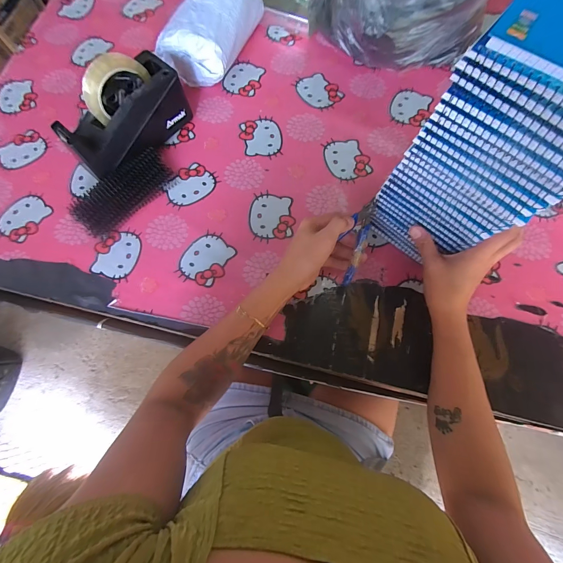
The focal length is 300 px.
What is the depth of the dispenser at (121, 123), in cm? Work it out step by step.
Edges: (74, 153), (169, 65)
Actual span ≈ 20.4 cm
Span in pixels = √((169 − 74)² + (153 − 65)²) = 129 px
Distance = focal length × actual span ÷ span in pixels = 300 × 20.4 ÷ 129 = 47.4 cm
